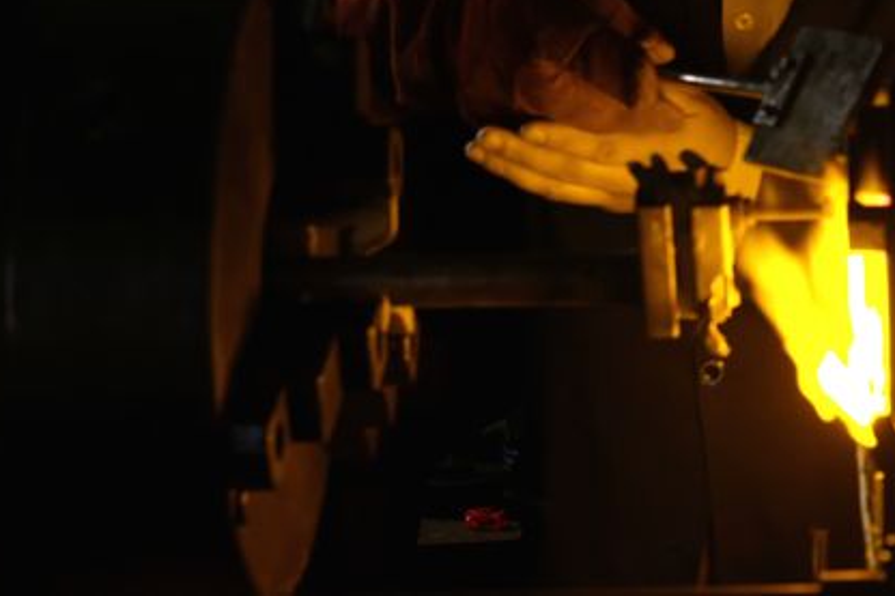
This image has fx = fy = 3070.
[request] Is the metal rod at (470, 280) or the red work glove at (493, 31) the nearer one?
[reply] The metal rod
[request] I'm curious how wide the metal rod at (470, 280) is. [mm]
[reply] 27 mm
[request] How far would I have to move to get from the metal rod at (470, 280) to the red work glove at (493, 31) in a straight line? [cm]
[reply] 36.4 cm
